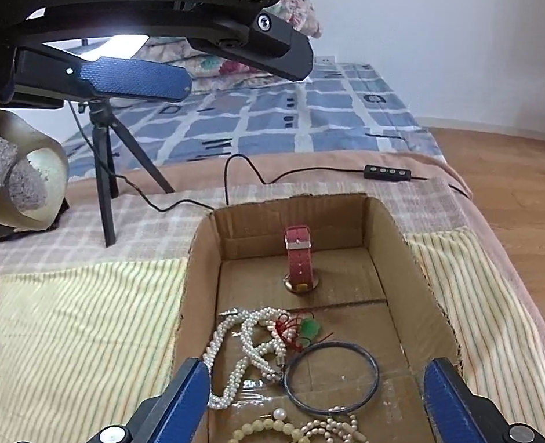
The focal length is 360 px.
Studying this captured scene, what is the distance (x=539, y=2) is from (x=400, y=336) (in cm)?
180.8

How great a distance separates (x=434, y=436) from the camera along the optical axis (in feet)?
0.613

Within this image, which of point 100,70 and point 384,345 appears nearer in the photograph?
point 100,70

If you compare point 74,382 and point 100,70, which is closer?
point 100,70

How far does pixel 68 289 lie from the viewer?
365 mm

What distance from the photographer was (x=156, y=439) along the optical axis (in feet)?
0.230

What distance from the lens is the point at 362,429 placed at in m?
0.201

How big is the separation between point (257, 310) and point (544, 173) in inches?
57.67

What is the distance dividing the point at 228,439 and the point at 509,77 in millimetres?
1853

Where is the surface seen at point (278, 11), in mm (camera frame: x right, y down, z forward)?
(-3, -626, 929)

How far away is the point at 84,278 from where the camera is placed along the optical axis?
37.7 centimetres

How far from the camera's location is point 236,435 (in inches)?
8.09

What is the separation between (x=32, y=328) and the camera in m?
0.318

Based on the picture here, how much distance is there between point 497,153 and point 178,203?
1414 mm

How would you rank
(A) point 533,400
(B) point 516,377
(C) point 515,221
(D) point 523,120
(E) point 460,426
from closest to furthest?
(E) point 460,426
(A) point 533,400
(B) point 516,377
(C) point 515,221
(D) point 523,120

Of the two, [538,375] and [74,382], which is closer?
[538,375]

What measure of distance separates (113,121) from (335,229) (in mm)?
321

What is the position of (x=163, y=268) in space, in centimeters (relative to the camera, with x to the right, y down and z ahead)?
(-11.9, 4.8, 37.3)

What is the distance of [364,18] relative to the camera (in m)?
1.347

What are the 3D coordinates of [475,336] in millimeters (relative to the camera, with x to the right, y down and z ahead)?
(170, 93, 254)

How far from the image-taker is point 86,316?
1.072ft

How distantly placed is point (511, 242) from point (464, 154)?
1.954ft

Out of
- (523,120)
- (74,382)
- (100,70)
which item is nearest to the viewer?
(100,70)
